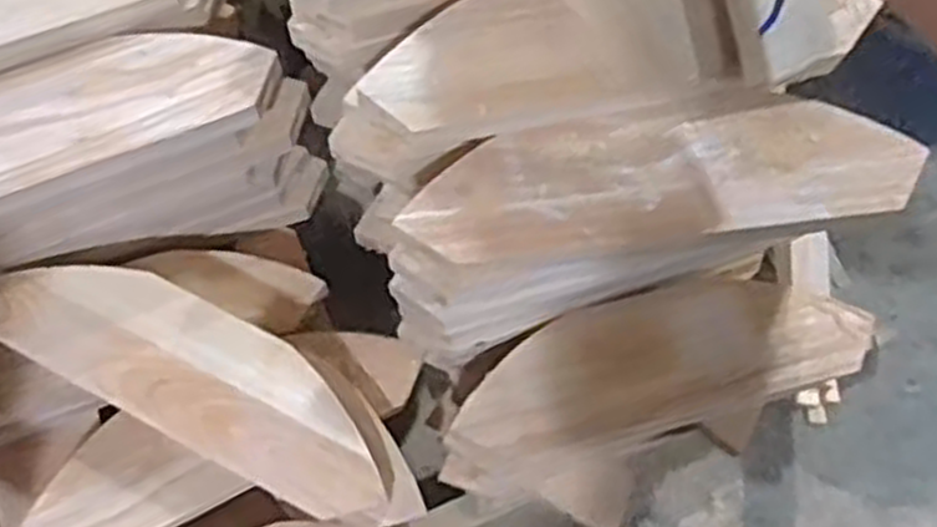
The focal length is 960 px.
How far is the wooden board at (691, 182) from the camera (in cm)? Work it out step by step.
Endpoints: (398, 213), (929, 154)
Real span ≈ 33.5 cm
Span in pixels = √((929 − 398)² + (213 − 154)²) = 534 px
Depth = focal length × real span ÷ span in pixels = 960 × 33.5 ÷ 534 = 60.2 cm
